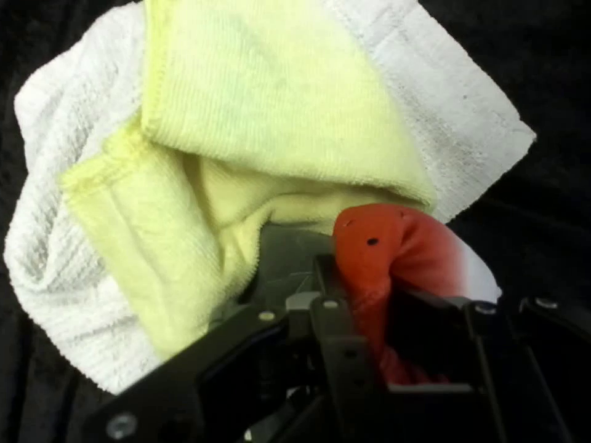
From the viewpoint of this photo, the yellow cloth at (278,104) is 18.8 cm away.
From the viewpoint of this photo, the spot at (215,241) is 19.5 cm away.
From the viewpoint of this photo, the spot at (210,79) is 18.0 cm away.
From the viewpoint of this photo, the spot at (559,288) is 22.4 cm away.
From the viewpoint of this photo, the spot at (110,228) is 19.8 cm away.
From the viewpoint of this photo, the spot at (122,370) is 24.2 cm away.
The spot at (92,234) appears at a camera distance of 20.4 cm.
